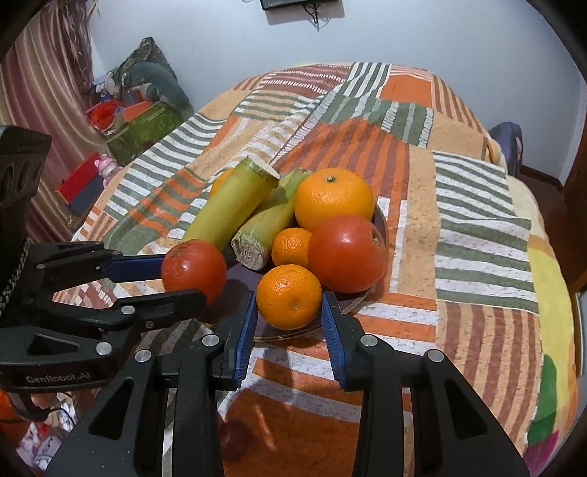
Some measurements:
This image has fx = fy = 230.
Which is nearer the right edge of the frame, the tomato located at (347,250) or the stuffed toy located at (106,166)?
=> The tomato.
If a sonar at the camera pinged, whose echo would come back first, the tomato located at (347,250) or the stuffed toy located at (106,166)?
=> The tomato.
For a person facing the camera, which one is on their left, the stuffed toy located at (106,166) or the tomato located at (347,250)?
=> The tomato.
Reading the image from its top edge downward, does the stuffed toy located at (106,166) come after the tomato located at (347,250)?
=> No.
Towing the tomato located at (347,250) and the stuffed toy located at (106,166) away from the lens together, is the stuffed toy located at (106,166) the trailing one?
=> No.
